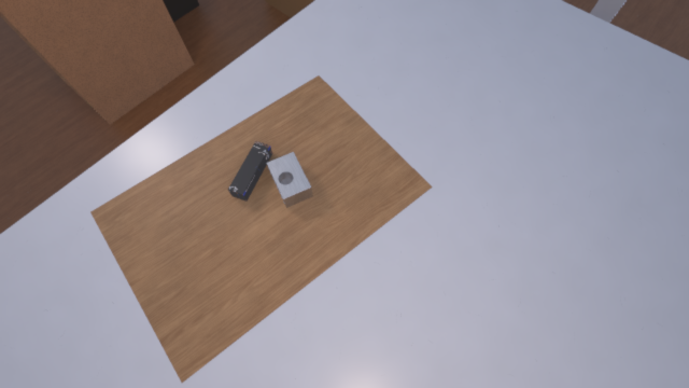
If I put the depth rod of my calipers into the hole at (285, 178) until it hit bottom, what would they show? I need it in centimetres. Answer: approximately 2.2cm
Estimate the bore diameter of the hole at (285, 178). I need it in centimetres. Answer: approximately 2.5cm
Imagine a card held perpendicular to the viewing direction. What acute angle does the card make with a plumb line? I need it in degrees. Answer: approximately 64 deg
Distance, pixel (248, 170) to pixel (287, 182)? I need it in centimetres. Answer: approximately 7.2cm
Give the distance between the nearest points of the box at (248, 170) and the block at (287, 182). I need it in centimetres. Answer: approximately 1.4cm
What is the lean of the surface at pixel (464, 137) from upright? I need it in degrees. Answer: approximately 90 deg
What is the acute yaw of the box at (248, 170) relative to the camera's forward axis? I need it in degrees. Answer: approximately 21 deg
